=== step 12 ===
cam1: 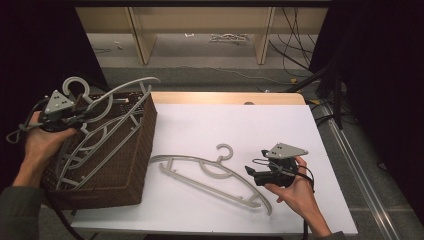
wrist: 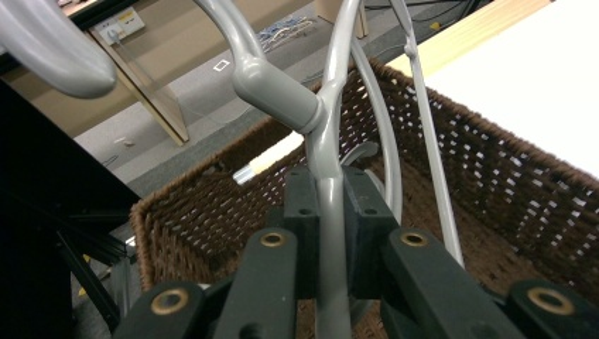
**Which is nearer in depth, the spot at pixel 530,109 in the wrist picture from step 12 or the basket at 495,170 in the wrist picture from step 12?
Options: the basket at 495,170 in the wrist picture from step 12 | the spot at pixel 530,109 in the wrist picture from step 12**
the basket at 495,170 in the wrist picture from step 12

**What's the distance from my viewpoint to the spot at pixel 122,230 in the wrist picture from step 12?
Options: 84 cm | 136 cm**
136 cm

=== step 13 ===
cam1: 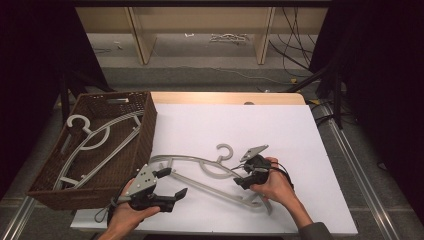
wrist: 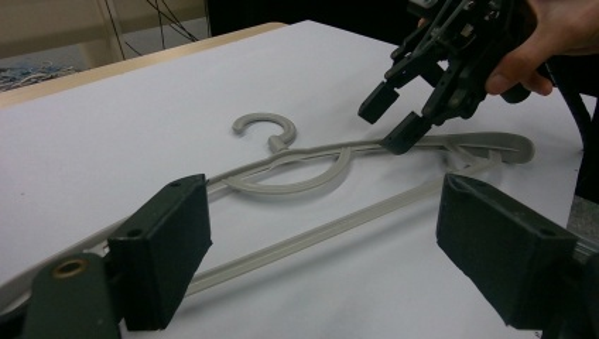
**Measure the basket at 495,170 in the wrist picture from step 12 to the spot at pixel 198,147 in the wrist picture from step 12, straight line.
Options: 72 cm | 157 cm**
157 cm

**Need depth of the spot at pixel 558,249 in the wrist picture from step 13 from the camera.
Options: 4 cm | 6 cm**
6 cm

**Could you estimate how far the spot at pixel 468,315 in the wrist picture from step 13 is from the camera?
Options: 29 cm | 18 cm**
18 cm

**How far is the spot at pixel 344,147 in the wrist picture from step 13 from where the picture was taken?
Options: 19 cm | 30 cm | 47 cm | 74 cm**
30 cm

